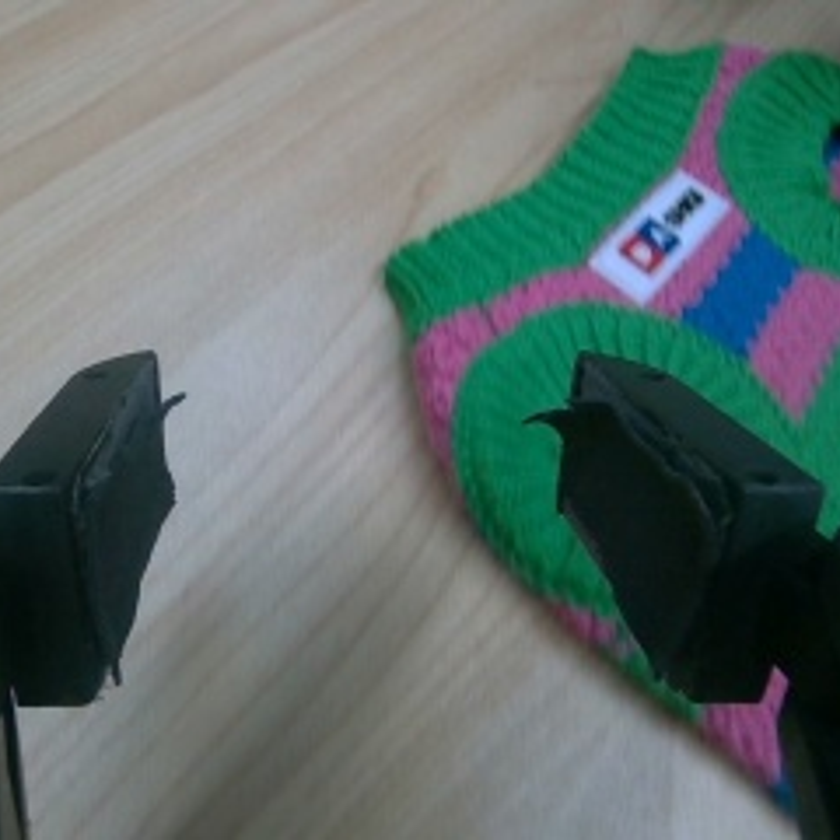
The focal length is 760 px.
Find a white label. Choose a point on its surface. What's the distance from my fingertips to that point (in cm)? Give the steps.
Where the fingertips would meet: pixel (379, 434), depth ≈ 11.2 cm
White label: pixel (638, 257), depth ≈ 16.1 cm
Forward = object depth − fingertip depth = 16.1 − 11.2 = 4.9 cm
Right of the fingertips ≈ 5.9 cm
Down from the fingertips ≈ -3.7 cm
Total distance = √(forward² + right² + down²) = √(4.9² + 5.9² + (-3.7)²) = 8.5 cm
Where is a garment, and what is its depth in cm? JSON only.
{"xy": [820, 271], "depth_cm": 16.4}
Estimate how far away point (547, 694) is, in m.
0.12
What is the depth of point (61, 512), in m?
0.07
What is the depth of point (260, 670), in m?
0.12
